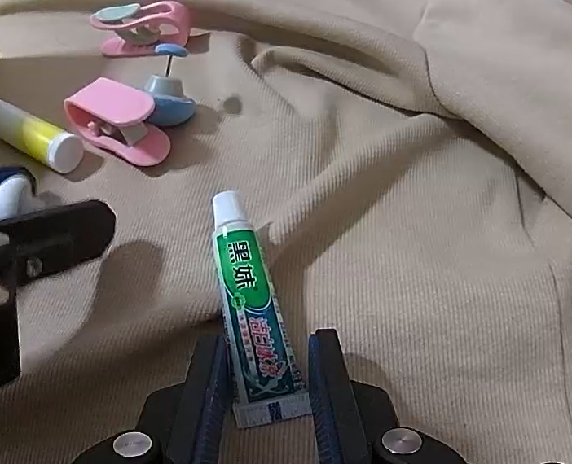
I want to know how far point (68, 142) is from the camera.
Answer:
about 17.2 centimeters
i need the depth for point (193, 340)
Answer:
about 13.4 centimeters
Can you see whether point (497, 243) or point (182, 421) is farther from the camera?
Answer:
point (497, 243)
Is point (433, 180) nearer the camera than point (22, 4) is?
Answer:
yes
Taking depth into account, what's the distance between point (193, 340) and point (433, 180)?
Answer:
about 9.6 centimeters
